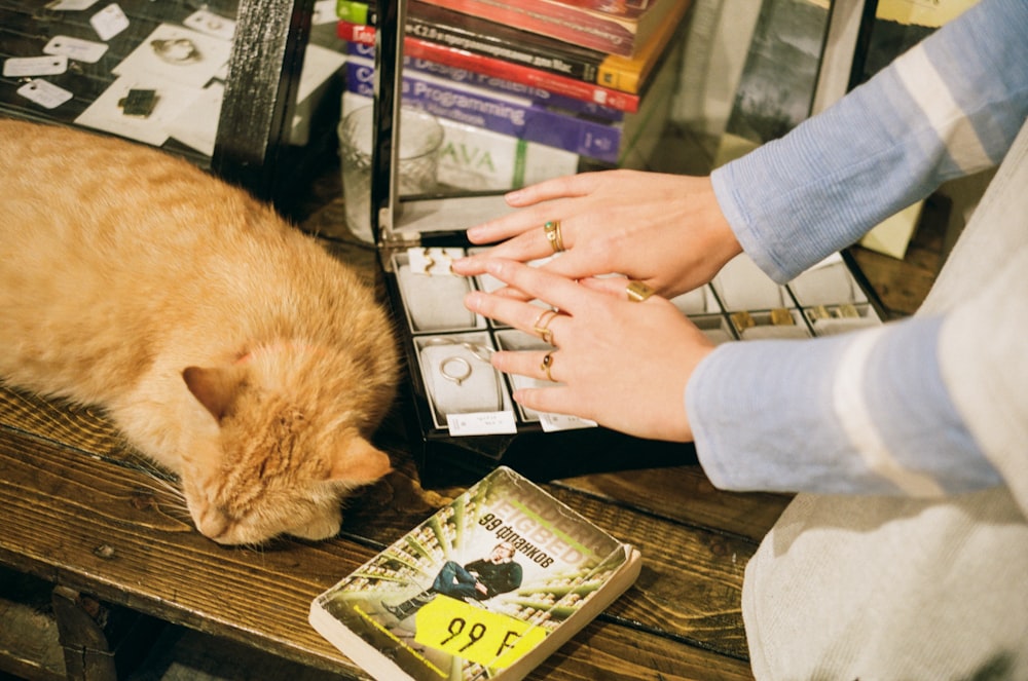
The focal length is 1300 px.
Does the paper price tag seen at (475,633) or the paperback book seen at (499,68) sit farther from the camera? The paperback book.
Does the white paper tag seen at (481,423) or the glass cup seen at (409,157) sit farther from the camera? The glass cup.
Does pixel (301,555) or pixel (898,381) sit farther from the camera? Pixel (301,555).
